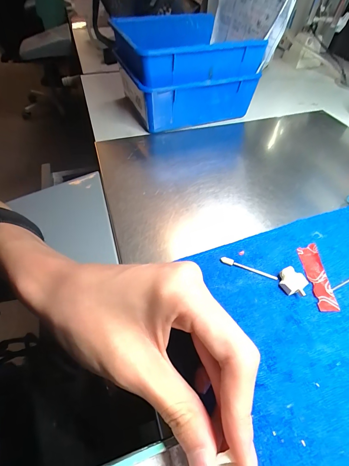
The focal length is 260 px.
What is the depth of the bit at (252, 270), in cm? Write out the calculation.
Opposite edges: (220, 258), (278, 279)
Actual span ≈ 5.3 cm
Span in the image = √((278 − 220)² + (279 − 258)²) = 62 px
Distance from the camera = focal length × actual span ÷ span in the image = 260 × 5.3 ÷ 62 = 22.2 cm
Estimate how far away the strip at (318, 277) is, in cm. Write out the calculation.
Opposite edges: (306, 246), (330, 312)
Actual span ≈ 5.7 cm
Span in the image = √((330 − 306)² + (312 − 246)²) = 70 px
Distance from the camera = focal length × actual span ÷ span in the image = 260 × 5.7 ÷ 70 = 21.2 cm
